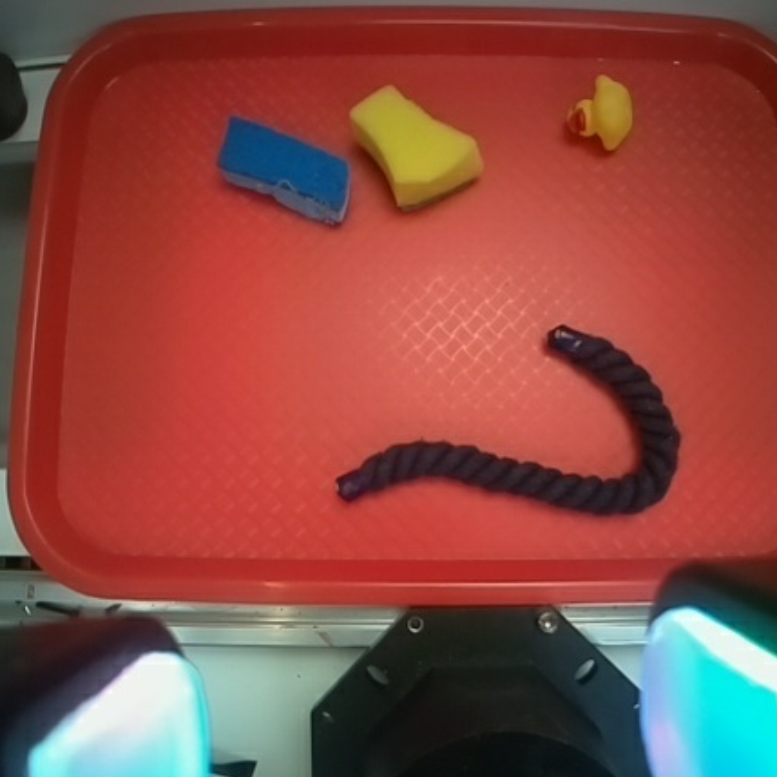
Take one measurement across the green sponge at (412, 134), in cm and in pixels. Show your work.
True size ≈ 5.7 cm
Edges: (384, 88), (448, 192)
Apparent size = √((448 - 384)² + (192 - 88)²) = 122 px
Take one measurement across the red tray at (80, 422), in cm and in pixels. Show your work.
True size ≈ 29.6 cm
Edges: (436, 11), (436, 602)
Apparent size = 602 - 11 = 591 px
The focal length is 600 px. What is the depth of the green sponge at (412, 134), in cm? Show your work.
Depth = focal length · true size / apparent size = 600 · 5.7 / 122 = 28.0 cm
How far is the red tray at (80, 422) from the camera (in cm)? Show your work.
Depth = focal length · true size / apparent size = 600 · 29.6 / 591 = 30.1 cm
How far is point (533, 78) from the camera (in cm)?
30.8
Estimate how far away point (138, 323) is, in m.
0.293
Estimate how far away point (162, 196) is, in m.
0.300
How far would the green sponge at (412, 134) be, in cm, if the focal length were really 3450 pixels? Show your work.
Depth = focal length · true size / apparent size = 3450 · 5.7 / 122 = 161.2 cm
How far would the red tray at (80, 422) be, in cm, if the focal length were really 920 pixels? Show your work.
Depth = focal length · true size / apparent size = 920 · 29.6 / 591 = 46.1 cm
